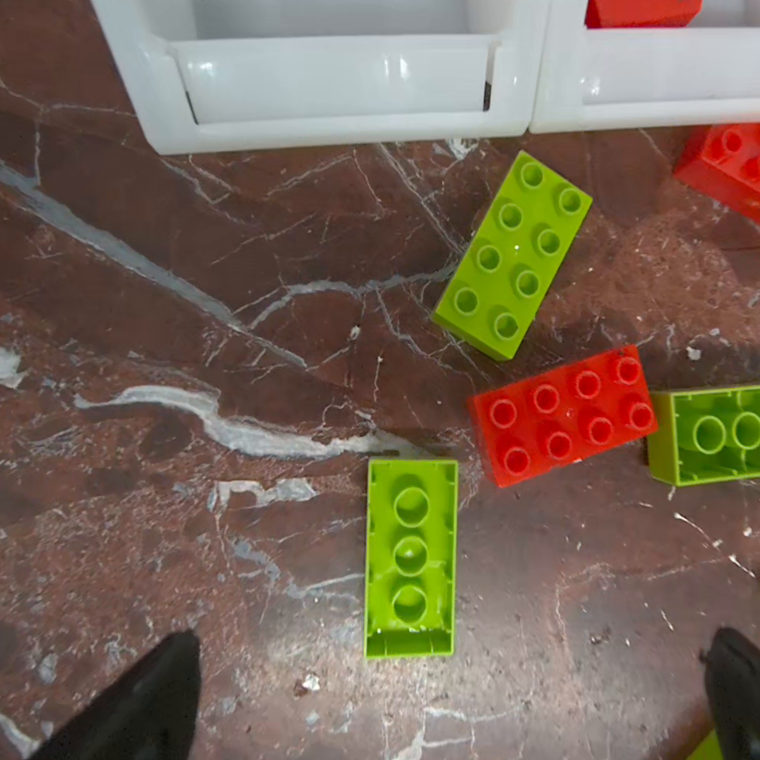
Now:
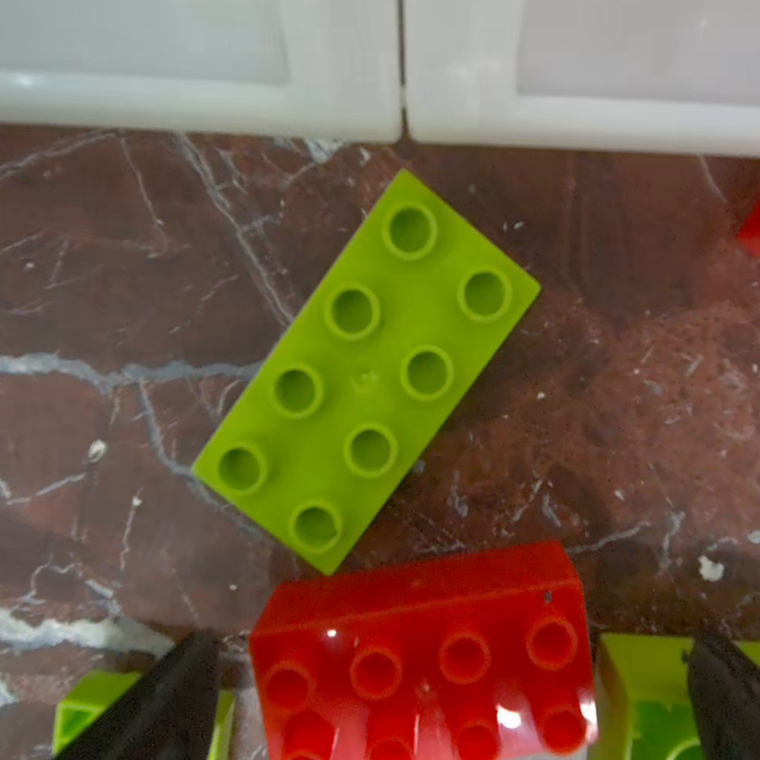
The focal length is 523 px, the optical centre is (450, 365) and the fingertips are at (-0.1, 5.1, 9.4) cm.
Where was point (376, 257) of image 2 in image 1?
[518, 189]
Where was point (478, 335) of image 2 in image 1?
[570, 221]
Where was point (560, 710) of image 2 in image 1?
[638, 407]
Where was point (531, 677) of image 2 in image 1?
[621, 392]
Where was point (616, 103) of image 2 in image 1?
[622, 106]
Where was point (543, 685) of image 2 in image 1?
[627, 396]
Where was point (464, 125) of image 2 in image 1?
[560, 121]
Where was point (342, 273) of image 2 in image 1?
[503, 198]
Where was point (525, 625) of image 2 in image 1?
[614, 364]
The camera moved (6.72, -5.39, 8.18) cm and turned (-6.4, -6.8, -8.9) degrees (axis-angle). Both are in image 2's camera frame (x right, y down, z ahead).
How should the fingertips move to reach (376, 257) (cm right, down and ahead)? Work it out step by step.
In image 1: (518, 189)
Lens distortion: small
Corrected for the turn = (518, 189) rotated by (6.4, 6.8, 8.9) degrees = (620, 134)
Shift in x = 620 - 376 = 244 px
Pixels from centre = 620 - 450 = 170 px
Depth = (focal length * move right - pixels from centre * move ahead) / shift = (523 * 6.72 - 170 * 8.18) / 244 = (3514.56 - 1390.6) / 244 = 2123.96 / 244 = 8.7 cm
Right of the camera = (x - centre x) * depth / focal length = (376 - 450) * 8.7 / 523 = -1.2 cm
Down from the camera = (y - centre y) * depth / focal length = (257 - 365) * 8.7 / 523 = -1.8 cm
Offset = (right, down, depth) - fingertips = (-1.2, -1.8, 8.7) - (-0.1, 5.1, 9.4) = (-1.1, -6.9, -0.7) cm
Would closing now pinch that exact spot? no
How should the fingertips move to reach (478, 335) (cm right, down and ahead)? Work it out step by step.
In image 1: (570, 221)
Lens distortion: small
Corrected for the turn = (570, 221) rotated by (6.4, 6.8, 8.9) degrees = (671, 176)
Shift in x = 671 - 478 = 193 px
Pixels from centre = 671 - 450 = 221 px
Depth = (focal length * move right - pixels from centre * move ahead) / shift = (523 * 6.72 - 221 * 8.18) / 193 = (3514.56 - 1807.78) / 193 = 1706.78 / 193 = 8.8 cm
Right of the camera = (x - centre x) * depth / focal length = (478 - 450) * 8.8 / 523 = 0.5 cm
Down from the camera = (y - centre y) * depth / focal length = (335 - 365) * 8.8 / 523 = -0.5 cm
Offset = (right, down, depth) - fingertips = (0.5, -0.5, 8.8) - (-0.1, 5.1, 9.4) = (0.6, -5.6, -0.6) cm
Would closing now pinch that exact spot? no
